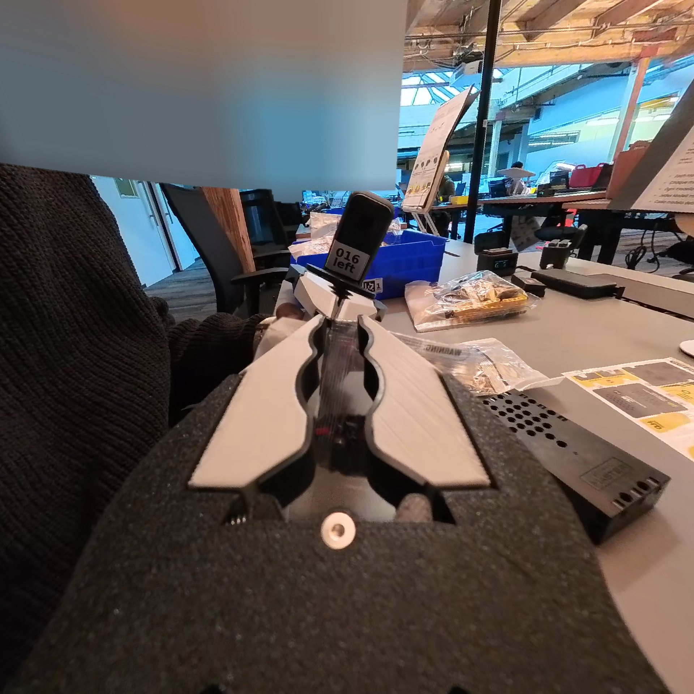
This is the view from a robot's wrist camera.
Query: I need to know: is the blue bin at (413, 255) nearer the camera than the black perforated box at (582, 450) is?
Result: nope
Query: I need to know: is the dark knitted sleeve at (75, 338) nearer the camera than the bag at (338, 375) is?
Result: nope
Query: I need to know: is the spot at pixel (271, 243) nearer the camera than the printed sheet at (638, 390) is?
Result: nope
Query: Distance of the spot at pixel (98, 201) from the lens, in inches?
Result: The spot at pixel (98, 201) sits about 10.0 in away.
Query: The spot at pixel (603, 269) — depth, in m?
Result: It's about 0.645 m away.
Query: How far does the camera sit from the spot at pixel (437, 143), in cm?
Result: Maybe 123.6 cm.
